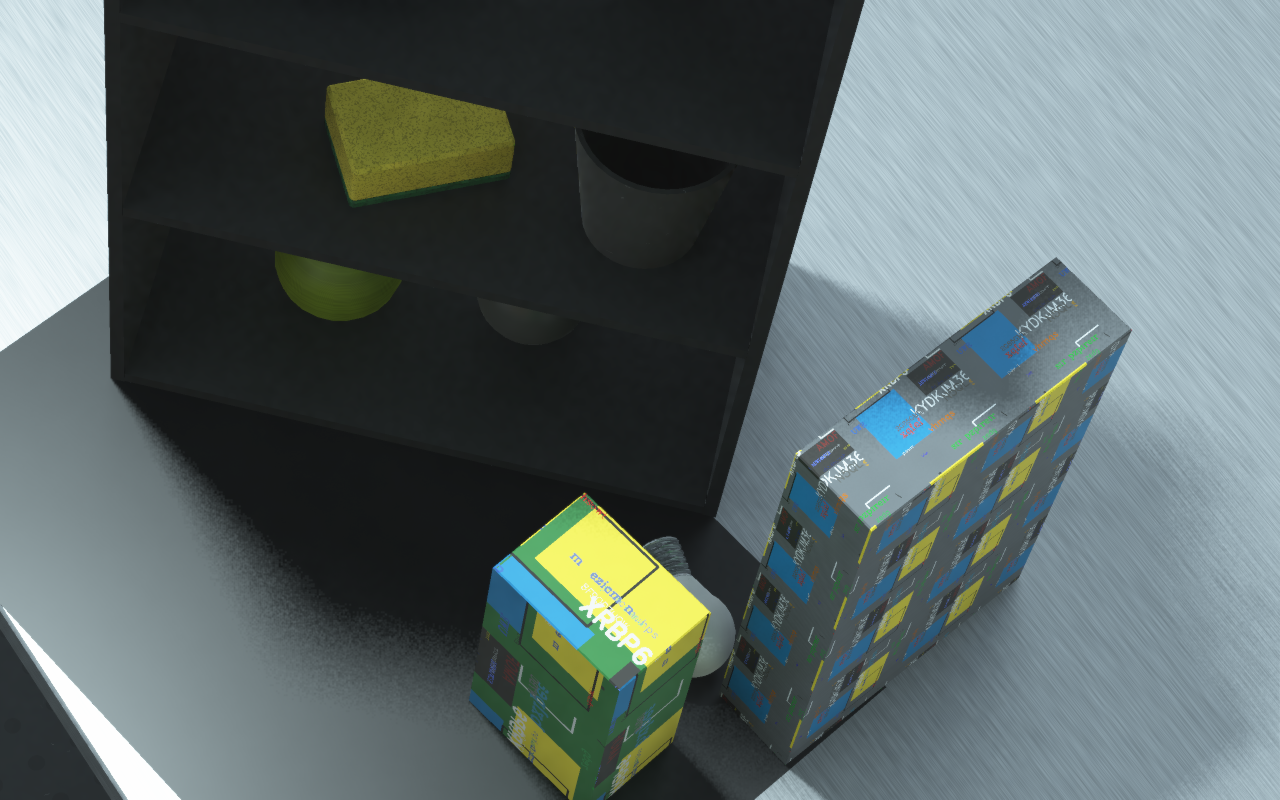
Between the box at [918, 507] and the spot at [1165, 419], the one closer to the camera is the box at [918, 507].
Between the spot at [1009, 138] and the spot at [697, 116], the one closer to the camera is the spot at [697, 116].
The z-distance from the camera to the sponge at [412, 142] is 1.93 m.
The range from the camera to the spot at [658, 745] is 2.00 m.
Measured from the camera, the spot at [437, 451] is 2.09 m away.
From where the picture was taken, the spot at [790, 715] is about 1.98 m away.
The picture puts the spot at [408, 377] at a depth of 2.11 m.
